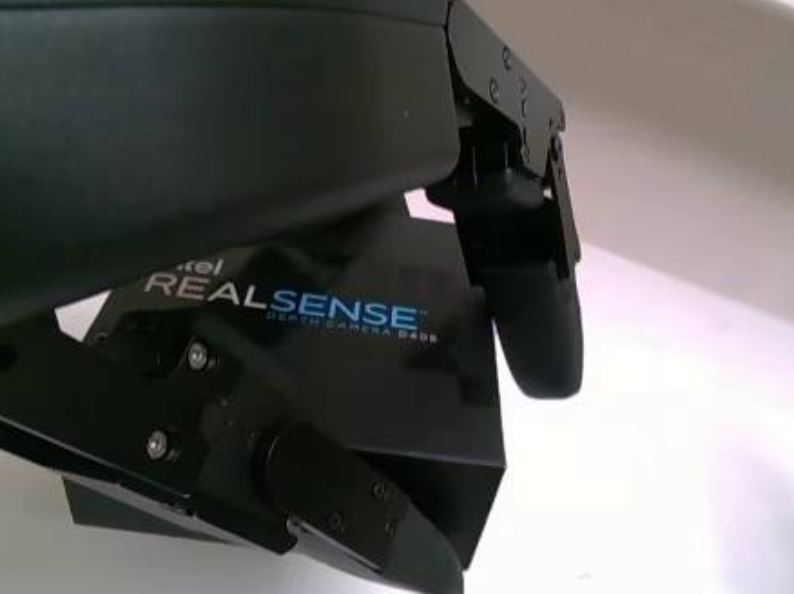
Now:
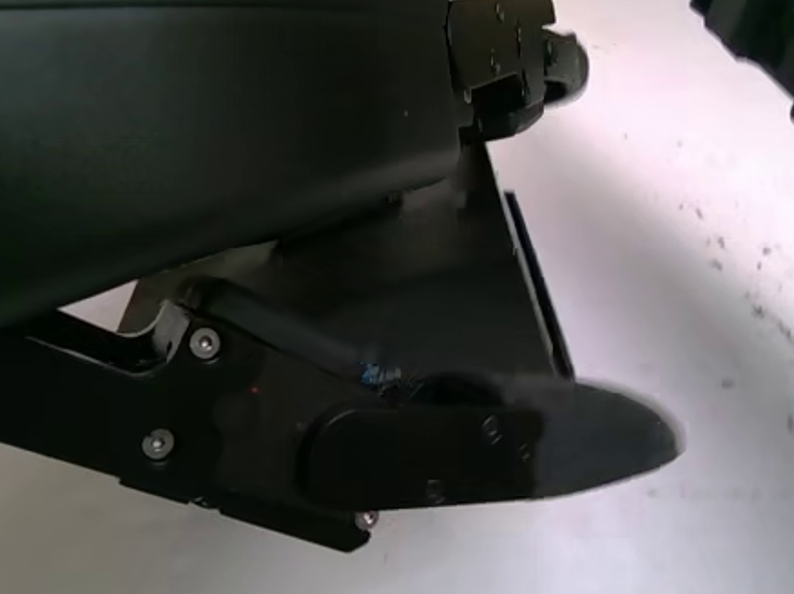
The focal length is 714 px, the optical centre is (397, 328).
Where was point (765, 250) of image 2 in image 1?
out of view
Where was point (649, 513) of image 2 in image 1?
out of view
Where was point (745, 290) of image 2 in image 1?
out of view
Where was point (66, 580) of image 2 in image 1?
out of view
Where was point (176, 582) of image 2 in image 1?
out of view
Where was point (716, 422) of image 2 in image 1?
out of view
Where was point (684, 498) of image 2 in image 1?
out of view
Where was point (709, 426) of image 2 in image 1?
out of view
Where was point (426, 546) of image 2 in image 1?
out of view
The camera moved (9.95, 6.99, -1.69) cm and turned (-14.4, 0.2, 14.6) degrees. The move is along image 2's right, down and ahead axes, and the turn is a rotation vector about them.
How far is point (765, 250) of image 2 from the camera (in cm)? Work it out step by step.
Same point in image 1: out of view, so can't triangulate
Depth ≈ 27.0 cm
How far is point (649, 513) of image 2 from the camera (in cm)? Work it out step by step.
Same point in image 1: out of view, so can't triangulate
Depth ≈ 18.3 cm
